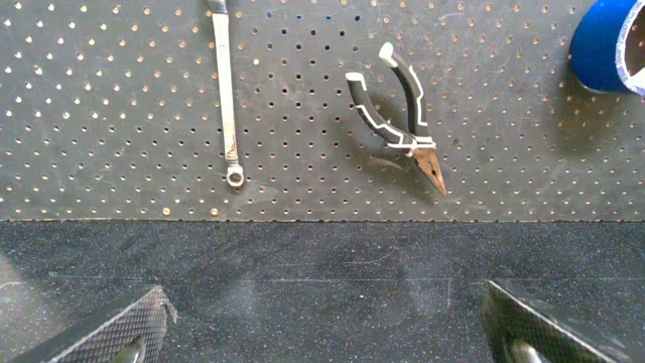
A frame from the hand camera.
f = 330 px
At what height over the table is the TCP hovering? 14.8 cm
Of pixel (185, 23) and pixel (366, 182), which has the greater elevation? pixel (185, 23)
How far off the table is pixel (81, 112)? 12.0 cm
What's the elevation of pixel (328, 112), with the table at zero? 12.5 cm
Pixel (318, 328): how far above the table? 0.0 cm
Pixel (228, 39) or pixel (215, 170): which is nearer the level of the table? pixel (215, 170)
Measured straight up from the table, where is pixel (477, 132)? 10.9 cm
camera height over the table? 22.8 cm
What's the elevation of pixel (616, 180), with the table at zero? 5.9 cm
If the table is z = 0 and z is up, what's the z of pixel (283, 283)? 0.0 cm
